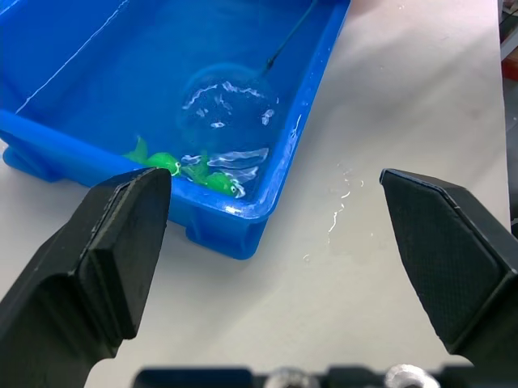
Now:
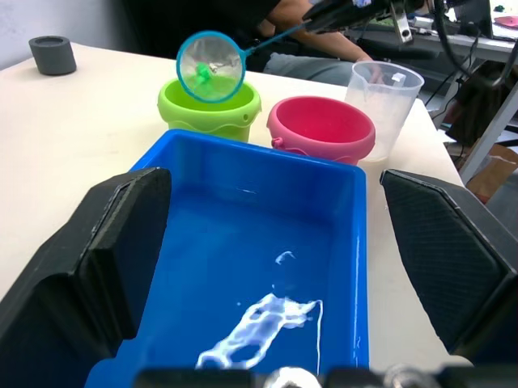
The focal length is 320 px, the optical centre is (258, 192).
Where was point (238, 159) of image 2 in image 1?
out of view
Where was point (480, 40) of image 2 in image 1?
out of view
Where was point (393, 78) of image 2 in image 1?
out of view
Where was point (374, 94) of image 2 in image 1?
out of view
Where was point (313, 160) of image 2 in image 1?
out of view
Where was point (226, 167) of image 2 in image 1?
out of view
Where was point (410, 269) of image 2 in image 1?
on the gripper
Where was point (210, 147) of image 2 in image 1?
out of view
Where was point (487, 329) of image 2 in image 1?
on the gripper
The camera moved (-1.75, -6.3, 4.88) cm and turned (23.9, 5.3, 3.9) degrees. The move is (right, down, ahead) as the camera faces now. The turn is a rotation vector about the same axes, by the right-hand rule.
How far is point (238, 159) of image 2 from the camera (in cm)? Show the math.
Match in image 1: out of view, so can't triangulate
Depth ≈ 31.8 cm
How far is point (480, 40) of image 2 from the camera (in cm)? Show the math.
Match in image 1: out of view, so can't triangulate
Depth ≈ 93.5 cm
